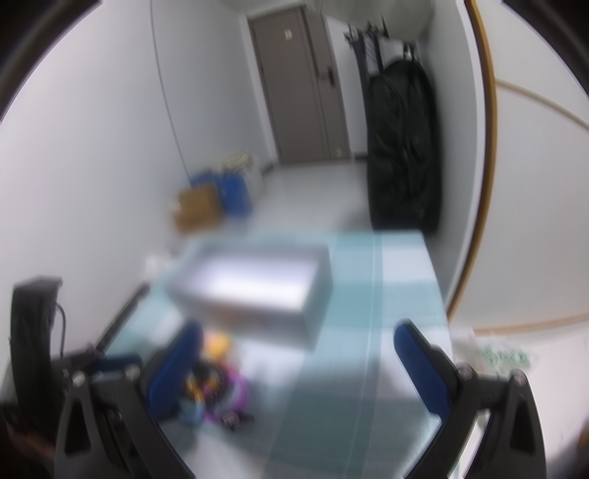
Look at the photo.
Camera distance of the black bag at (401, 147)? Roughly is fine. 371 mm
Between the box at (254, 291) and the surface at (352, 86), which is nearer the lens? the box at (254, 291)
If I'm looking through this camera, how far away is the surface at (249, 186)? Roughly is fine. 1558 mm
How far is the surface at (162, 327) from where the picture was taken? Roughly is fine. 266 mm
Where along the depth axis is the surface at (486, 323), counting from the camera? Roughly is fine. 406 mm
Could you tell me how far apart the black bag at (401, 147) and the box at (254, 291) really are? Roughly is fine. 370 mm
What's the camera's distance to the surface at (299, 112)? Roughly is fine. 2132 mm
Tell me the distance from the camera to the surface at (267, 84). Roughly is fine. 1977 mm
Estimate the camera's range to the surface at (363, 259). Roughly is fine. 312 mm
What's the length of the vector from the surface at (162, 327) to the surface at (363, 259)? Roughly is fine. 302 mm
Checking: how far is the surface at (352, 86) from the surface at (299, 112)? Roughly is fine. 653 mm
